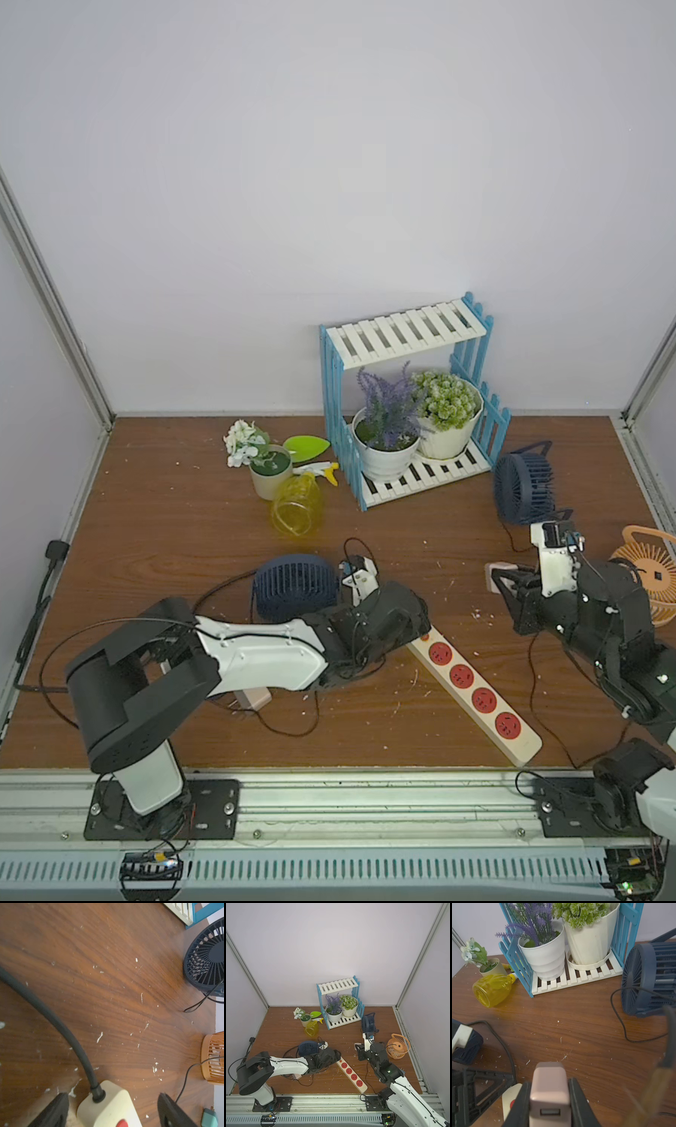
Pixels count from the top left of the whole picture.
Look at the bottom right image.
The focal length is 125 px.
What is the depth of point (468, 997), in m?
0.537
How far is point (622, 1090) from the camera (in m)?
0.217
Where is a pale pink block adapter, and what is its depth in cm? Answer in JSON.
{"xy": [547, 1077], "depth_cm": 8.5}
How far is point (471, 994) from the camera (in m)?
0.543
